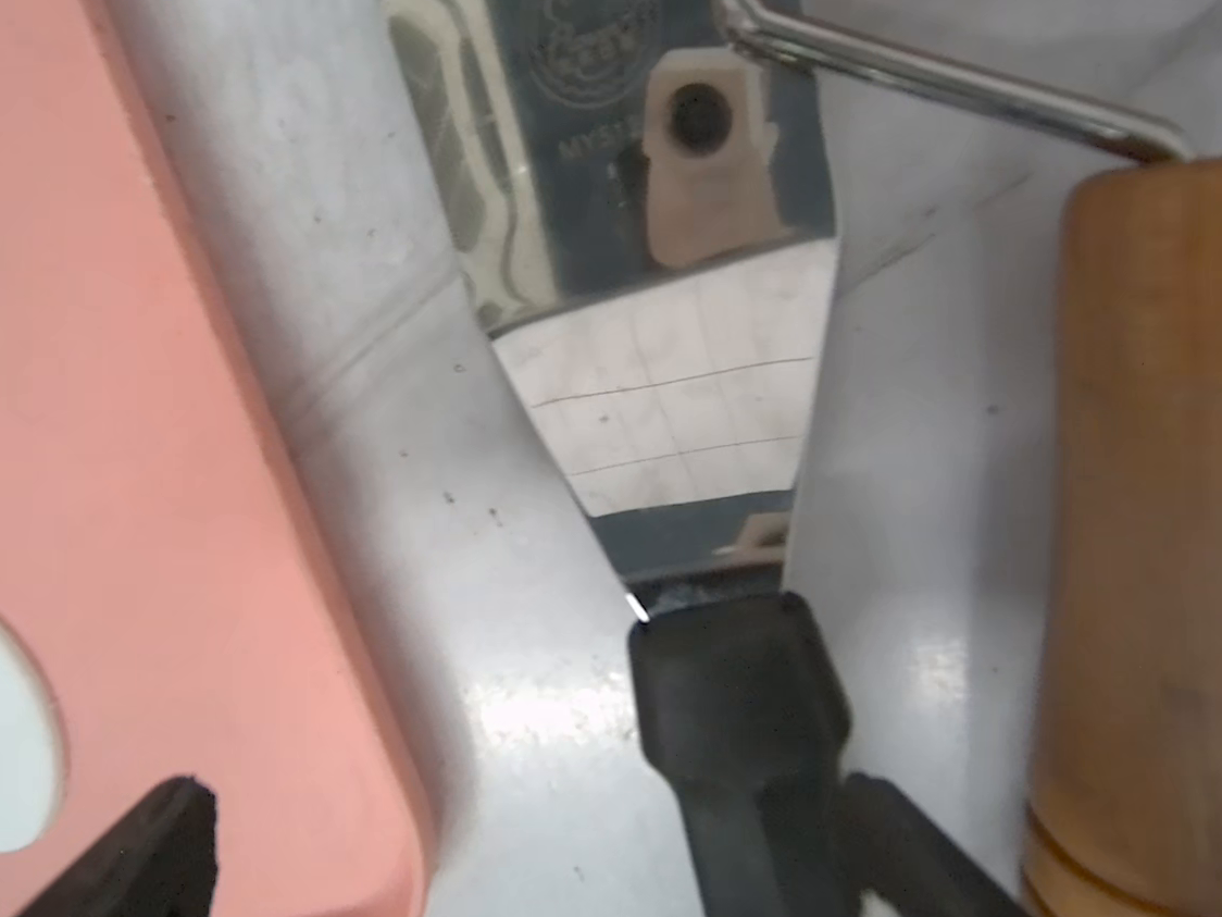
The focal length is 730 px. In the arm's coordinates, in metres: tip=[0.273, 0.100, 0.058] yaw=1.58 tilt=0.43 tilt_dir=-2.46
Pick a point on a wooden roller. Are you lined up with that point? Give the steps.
Wooden roller: at (1218, 258)
Going straight down, the gripper lands at: (604, 660)
Error right in the picture: about 0.075 m
Error up in the picture: about 0.067 m
Picture right, in the arm's axes = (cos(yaw), sin(yaw)) = (cos(1.58), sin(1.58)) = (-0.009, 1.000)
Picture up, in the arm's axes = (-sin(yaw), cos(yaw)) = (-1.000, -0.009)
Move = error right * picture right + error up * picture up = 0.075 * (-0.009, 1.000) + 0.067 * (-1.000, -0.009) = (-0.068, 0.074) m
Goal = tip + move = (0.273, 0.100) + (-0.068, 0.074) = (0.205, 0.174) m
Length of the move = sqrt((-0.068)^2 + 0.074^2) = 0.100 m
Lined up (within 0.02 m)? 0.100 >= 0.02, so no
